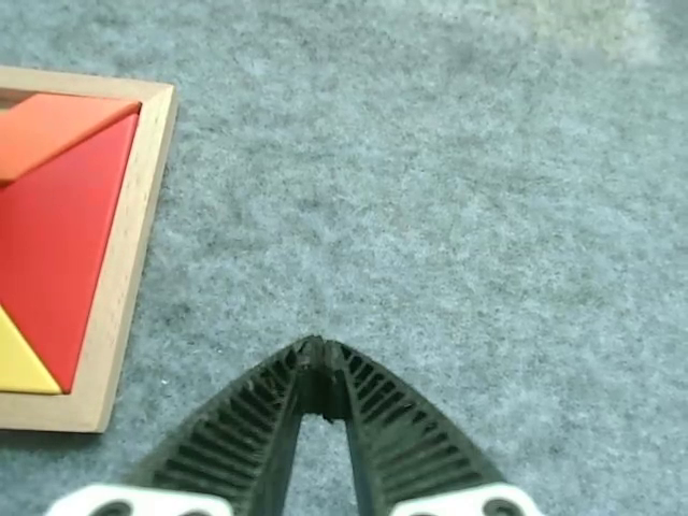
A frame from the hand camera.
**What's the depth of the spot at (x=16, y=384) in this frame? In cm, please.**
Its depth is about 14 centimeters.

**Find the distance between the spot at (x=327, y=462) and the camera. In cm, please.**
That's 15 centimeters.

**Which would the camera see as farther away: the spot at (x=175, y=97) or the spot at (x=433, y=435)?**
Probably the spot at (x=175, y=97).

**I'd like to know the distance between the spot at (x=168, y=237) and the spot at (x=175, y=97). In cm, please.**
It comes to 5 centimeters.

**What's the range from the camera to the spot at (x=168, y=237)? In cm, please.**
Looks like 17 centimeters.

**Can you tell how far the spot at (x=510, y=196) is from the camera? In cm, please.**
19 centimeters.

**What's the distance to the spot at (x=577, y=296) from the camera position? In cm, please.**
About 18 centimeters.

